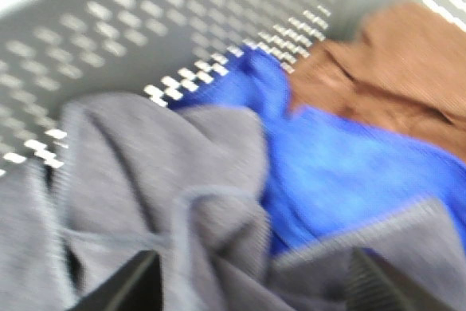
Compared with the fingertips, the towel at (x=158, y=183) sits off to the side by 4 cm left.
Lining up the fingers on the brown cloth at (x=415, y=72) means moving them 9 cm right and 5 cm up.
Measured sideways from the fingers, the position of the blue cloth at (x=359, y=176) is 6 cm right.
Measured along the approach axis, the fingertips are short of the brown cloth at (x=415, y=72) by 12 cm.
